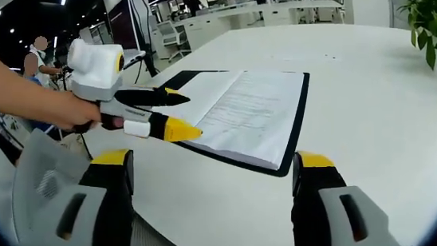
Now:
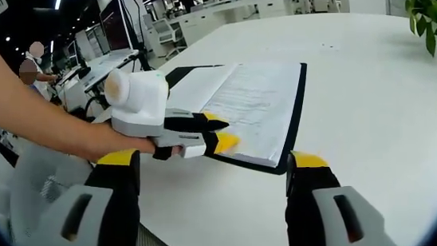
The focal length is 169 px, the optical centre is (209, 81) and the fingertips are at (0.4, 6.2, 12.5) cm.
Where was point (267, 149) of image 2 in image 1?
[270, 153]
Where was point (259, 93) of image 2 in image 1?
[263, 100]
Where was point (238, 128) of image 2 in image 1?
[242, 132]
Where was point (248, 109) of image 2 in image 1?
[252, 113]
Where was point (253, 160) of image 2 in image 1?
[256, 162]
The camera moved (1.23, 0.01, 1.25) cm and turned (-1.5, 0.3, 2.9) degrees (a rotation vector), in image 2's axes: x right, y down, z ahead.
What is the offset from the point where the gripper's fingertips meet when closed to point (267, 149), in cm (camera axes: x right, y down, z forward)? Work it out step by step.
Same point in image 1: (270, 153)
Lens distortion: too large to triangulate
Depth by eye ≈ 21.5 cm
Right of the camera ≈ 8.2 cm
Down from the camera ≈ 9.7 cm
Offset = (right, down, depth) - fingertips = (8.2, 9.7, 21.5) - (0.4, 6.2, 12.5) = (7.8, 3.5, 9.0) cm
Is that point where the fingertips would close? no
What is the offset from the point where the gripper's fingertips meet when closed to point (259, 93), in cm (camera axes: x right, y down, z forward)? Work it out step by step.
Same point in image 1: (263, 100)
Lens distortion: small
Without the rotation = (263, 100) rotated by (1.5, -0.3, -2.9) degrees = (263, 93)
Parallax in x = 263 - 259 = 4 px, too small to triangulate
Depth by eye ≈ 34.2 cm
Right of the camera ≈ 10.4 cm
Down from the camera ≈ 2.6 cm
Offset = (right, down, depth) - fingertips = (10.4, 2.6, 34.2) - (0.4, 6.2, 12.5) = (10.0, -3.6, 21.7) cm
Is that point where the fingertips would close? no
